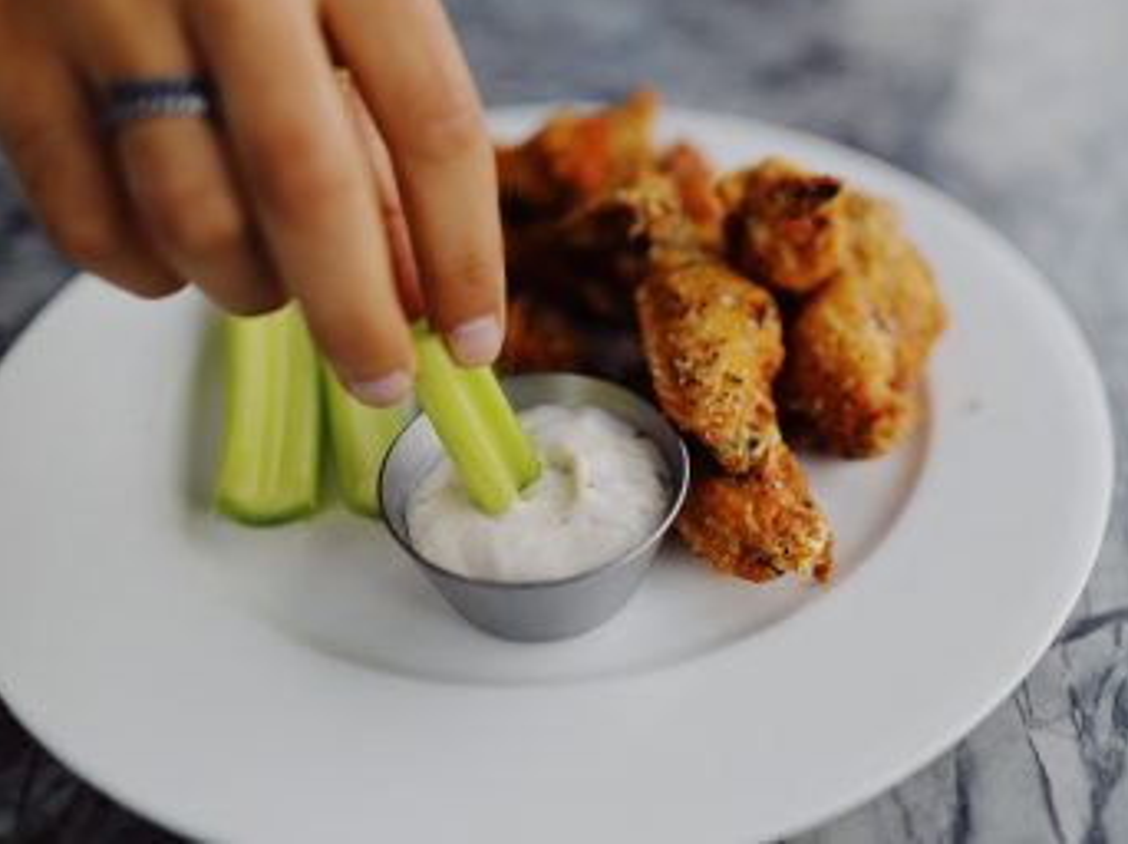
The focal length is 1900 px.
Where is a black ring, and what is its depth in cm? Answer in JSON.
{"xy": [156, 100], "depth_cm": 31.5}
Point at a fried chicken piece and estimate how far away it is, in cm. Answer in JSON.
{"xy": [862, 341], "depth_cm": 44.0}
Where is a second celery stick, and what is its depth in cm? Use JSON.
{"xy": [466, 426], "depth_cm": 38.5}
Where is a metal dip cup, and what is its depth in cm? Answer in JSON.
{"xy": [549, 595], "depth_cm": 38.3}
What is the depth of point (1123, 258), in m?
0.56
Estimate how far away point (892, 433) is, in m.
0.44
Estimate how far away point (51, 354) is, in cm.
45.7
